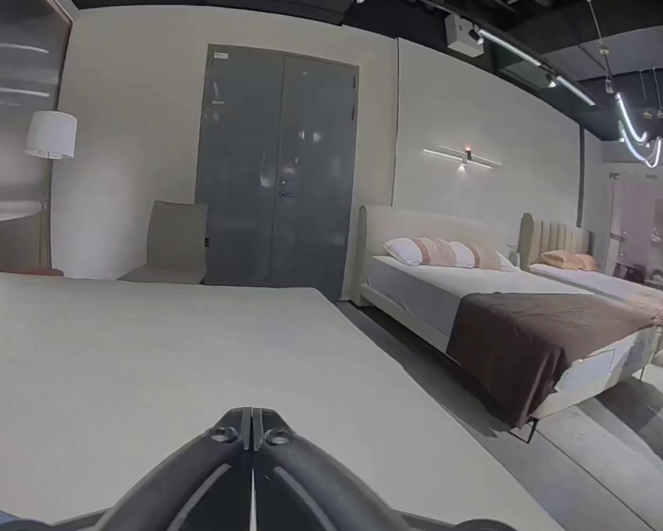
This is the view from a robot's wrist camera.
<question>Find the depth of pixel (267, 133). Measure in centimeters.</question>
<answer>That's 276.9 cm.</answer>
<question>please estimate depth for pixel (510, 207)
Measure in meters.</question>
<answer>That's 3.857 m.</answer>
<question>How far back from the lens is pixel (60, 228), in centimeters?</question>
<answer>Looks like 220.4 cm.</answer>
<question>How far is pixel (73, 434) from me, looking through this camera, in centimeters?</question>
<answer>About 34.7 cm from the camera.</answer>
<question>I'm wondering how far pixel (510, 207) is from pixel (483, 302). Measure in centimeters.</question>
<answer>That's roughly 277.4 cm.</answer>
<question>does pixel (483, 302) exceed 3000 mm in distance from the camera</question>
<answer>no</answer>
